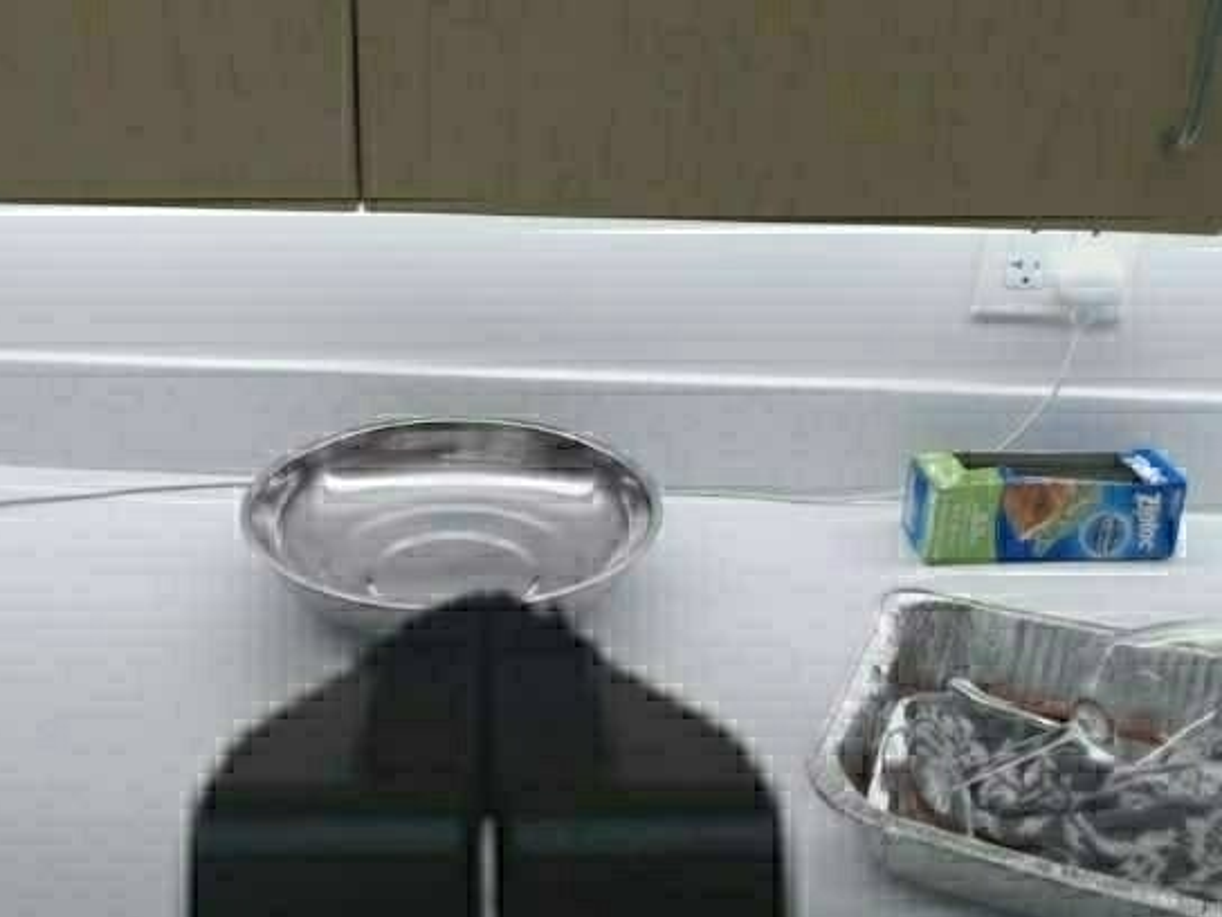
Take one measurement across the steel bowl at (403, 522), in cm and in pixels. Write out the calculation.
Real size ≈ 26.2 cm
Edges: (256, 547), (648, 481)
Apparent size = sqrt((648 - 256)^2 + (547 - 481)^2) = 398 px
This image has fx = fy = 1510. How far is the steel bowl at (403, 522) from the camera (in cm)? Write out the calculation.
Depth = focal length * real size / apparent size = 1510 * 26.2 / 398 = 99.4 cm
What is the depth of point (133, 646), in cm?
92.2
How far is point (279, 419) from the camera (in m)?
1.096
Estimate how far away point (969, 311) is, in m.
1.034
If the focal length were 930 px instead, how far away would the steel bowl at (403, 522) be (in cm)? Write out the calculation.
Depth = focal length * real size / apparent size = 930 * 26.2 / 398 = 61.2 cm
